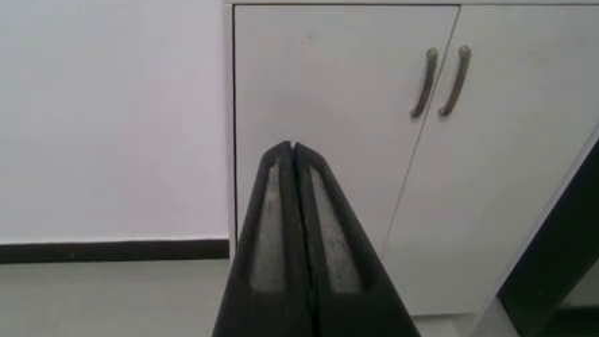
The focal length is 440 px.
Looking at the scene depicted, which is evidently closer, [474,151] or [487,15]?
[487,15]

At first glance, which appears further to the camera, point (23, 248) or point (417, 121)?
point (23, 248)

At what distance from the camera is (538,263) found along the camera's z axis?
98.6 cm

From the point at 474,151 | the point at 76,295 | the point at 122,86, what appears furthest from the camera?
the point at 76,295

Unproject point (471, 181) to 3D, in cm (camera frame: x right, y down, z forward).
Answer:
(25.5, 2.0, 68.8)

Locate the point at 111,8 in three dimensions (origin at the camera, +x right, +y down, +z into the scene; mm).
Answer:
(-315, -268, 716)

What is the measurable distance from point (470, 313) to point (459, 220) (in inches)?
12.80

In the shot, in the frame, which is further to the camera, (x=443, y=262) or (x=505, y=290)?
(x=505, y=290)

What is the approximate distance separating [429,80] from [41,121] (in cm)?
72.1

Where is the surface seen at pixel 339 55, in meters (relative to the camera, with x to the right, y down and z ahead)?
(0.044, -0.128, 0.513)

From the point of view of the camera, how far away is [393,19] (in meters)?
0.498

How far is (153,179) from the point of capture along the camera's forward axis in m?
0.963

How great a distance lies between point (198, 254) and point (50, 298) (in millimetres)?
374

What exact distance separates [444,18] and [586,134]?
12.02 inches

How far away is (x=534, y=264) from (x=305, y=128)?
0.708 m

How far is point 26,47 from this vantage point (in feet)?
2.408

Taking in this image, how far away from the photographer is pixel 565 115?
62.8 centimetres

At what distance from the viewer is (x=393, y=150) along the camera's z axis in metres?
0.623

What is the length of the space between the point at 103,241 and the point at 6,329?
28.8 cm

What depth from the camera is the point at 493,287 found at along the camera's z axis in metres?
0.878

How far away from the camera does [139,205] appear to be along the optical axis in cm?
100.6

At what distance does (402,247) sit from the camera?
77.2 centimetres

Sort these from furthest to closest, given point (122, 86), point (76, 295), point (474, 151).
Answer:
point (76, 295) > point (122, 86) > point (474, 151)
